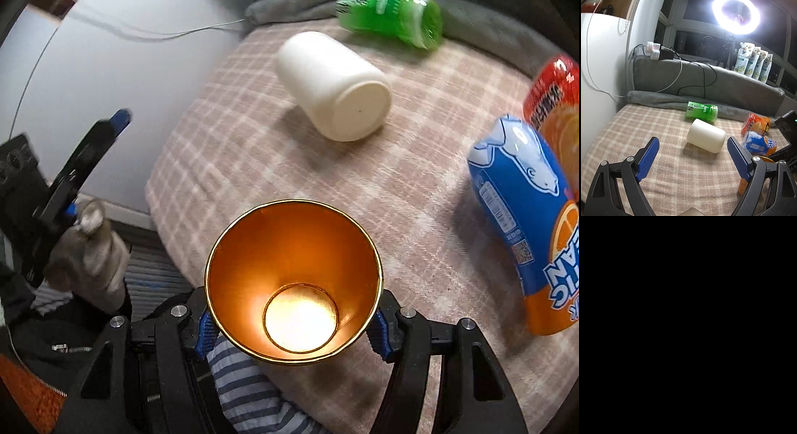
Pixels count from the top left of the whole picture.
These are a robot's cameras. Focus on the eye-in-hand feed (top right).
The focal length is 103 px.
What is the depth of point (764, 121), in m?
0.327
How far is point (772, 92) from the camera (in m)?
0.417
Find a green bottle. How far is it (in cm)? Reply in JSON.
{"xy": [702, 112], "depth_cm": 36.6}
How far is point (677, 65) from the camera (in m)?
0.383
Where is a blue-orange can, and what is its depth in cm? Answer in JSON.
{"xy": [759, 145], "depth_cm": 25.7}
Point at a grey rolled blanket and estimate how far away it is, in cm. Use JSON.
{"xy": [662, 99], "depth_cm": 40.6}
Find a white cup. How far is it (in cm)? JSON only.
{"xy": [706, 139], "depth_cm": 24.7}
